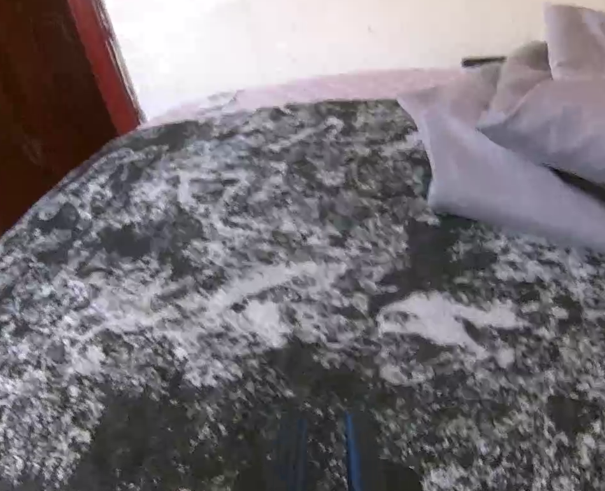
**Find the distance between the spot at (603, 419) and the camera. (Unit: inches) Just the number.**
5.5

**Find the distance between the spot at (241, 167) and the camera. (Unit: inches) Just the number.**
15.3

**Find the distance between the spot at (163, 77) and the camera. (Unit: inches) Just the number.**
29.3

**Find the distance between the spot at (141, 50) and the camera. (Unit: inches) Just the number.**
28.7

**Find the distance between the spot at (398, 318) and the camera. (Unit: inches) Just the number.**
8.4

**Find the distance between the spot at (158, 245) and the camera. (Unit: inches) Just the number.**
12.3

